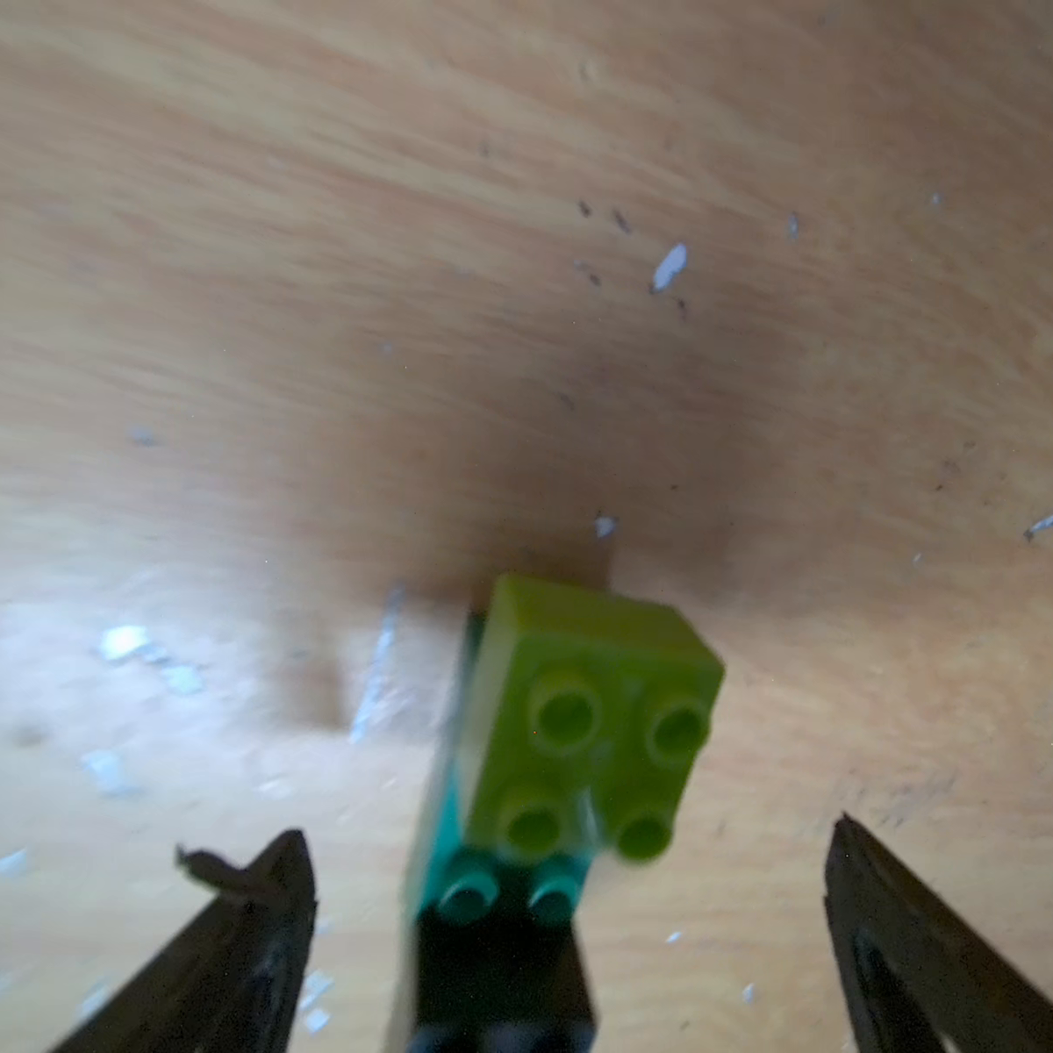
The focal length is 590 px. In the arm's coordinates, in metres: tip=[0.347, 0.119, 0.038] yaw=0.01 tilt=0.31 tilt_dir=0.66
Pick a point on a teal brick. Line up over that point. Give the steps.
Teal brick: pixel (468, 891)
Spot straight below the gripper: (525, 743)
Error right in the picture: about -0.014 m
Error up in the picture: about -0.012 m
Picture right, in the arm's axes = (cos(yaw), sin(yaw)) = (cos(0.01), sin(0.01)) = (1.000, 0.010)
Picture up, in the arm's axes = (-sin(yaw), cos(yaw)) = (-0.010, 1.000)
Move = error right * picture right + error up * picture up = -0.014 * (1.000, 0.010) + (-0.012) * (-0.010, 1.000) = (-0.014, -0.012) m
Goal = tip + move = (0.347, 0.119) + (-0.014, -0.012) = (0.333, 0.107) m
Distance to move = sqrt((-0.014)^2 + (-0.012)^2) = 0.018 m
Lined up to begin with (within 0.02 m)? 0.018 < 0.02, so yes
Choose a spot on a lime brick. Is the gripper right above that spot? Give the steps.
Lime brick: pixel (591, 721)
Spot straight below the gripper: (525, 743)
Error right in the picture: about 0.000 m
Error up in the picture: about 0.032 m
Picture right, in the arm's axes = (cos(yaw), sin(yaw)) = (cos(0.01), sin(0.01)) = (1.000, 0.010)
Picture up, in the arm's axes = (-sin(yaw), cos(yaw)) = (-0.010, 1.000)
Move = error right * picture right + error up * picture up = 0.000 * (1.000, 0.010) + 0.032 * (-0.010, 1.000) = (0.000, 0.032) m
Goal = tip + move = (0.347, 0.119) + (0.000, 0.032) = (0.347, 0.151) m
Distance to move = sqrt(0.000^2 + 0.032^2) = 0.032 m
Lined up (within 0.02 m)? 0.032 >= 0.02, so no
